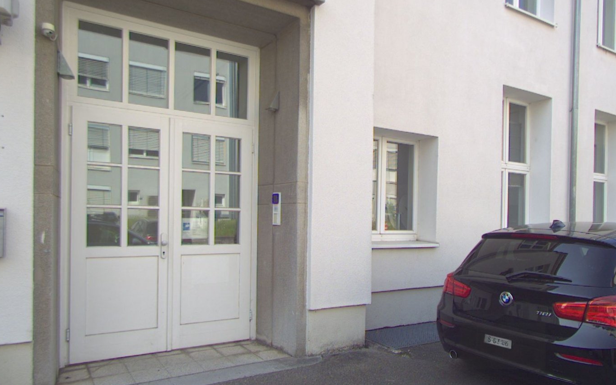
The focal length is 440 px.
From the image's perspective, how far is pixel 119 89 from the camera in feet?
14.3

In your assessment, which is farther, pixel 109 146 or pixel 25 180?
pixel 109 146

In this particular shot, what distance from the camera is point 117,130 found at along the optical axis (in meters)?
4.31

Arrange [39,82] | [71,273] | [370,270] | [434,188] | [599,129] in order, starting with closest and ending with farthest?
[39,82] < [71,273] < [370,270] < [434,188] < [599,129]

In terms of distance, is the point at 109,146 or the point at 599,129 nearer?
the point at 109,146

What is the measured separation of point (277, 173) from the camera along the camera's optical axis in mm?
4813

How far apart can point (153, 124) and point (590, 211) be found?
371 inches

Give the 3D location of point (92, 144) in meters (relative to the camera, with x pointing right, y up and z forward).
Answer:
(-3.76, 0.80, 7.85)

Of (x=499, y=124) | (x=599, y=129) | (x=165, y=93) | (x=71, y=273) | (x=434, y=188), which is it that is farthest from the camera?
(x=599, y=129)

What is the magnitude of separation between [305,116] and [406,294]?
286cm

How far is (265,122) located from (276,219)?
1.09 meters

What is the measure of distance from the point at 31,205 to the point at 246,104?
2.49m

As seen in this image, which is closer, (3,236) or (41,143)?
(3,236)

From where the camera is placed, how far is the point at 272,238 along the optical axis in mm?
4792

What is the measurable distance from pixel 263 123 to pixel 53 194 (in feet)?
7.30

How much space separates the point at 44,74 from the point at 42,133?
42 centimetres

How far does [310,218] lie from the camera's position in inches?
177

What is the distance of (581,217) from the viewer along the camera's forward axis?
8308 mm

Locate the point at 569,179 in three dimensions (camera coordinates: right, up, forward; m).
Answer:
(4.65, 0.22, 7.93)

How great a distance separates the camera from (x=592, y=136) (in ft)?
32.1

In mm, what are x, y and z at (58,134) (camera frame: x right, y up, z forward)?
(-2261, 497, 4066)

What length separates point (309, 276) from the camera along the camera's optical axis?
14.6 feet

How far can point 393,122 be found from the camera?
19.1 ft
